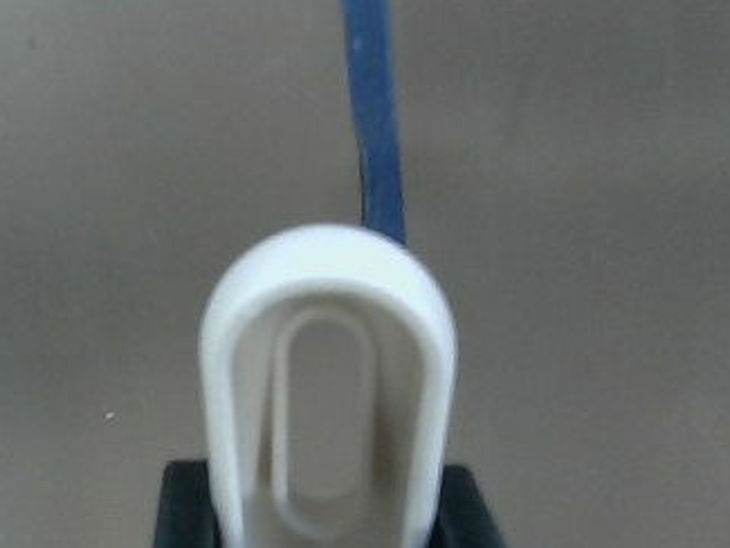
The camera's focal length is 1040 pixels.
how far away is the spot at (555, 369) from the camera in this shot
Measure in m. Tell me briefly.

The camera is 0.251 m from the spot at (555, 369).

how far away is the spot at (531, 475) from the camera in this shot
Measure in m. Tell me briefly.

The camera is 0.261 m from the spot at (531, 475).

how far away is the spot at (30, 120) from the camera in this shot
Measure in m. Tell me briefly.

The camera is 0.228 m from the spot at (30, 120).

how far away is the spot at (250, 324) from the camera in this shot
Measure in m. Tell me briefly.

The camera is 0.130 m from the spot at (250, 324).

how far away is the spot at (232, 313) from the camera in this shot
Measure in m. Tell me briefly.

The camera is 0.126 m from the spot at (232, 313).

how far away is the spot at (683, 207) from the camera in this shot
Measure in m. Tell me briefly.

The camera is 0.237 m from the spot at (683, 207).

